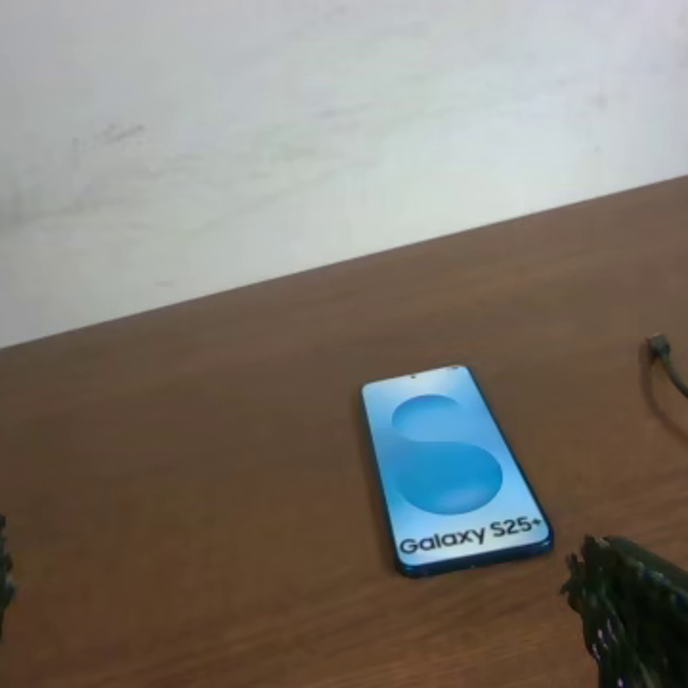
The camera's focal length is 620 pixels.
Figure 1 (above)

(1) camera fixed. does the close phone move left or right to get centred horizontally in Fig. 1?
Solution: Left
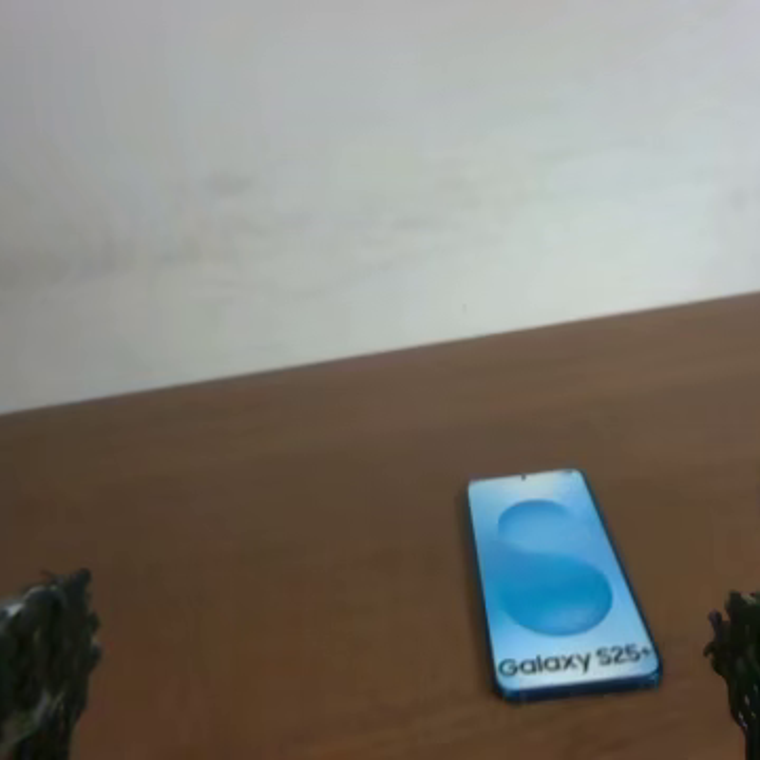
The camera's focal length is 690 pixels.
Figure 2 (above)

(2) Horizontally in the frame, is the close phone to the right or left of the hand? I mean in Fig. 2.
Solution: Right
